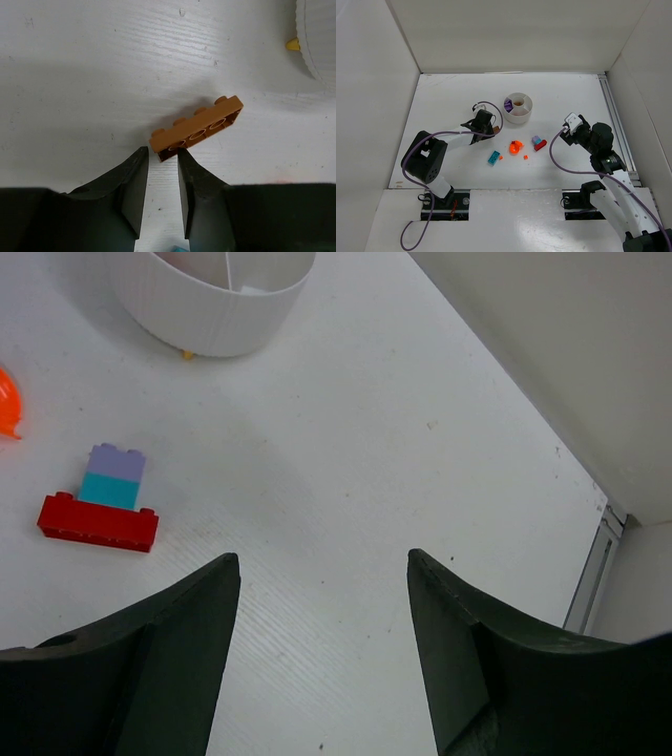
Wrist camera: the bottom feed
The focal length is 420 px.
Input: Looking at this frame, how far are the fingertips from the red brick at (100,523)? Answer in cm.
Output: 17.4 centimeters.
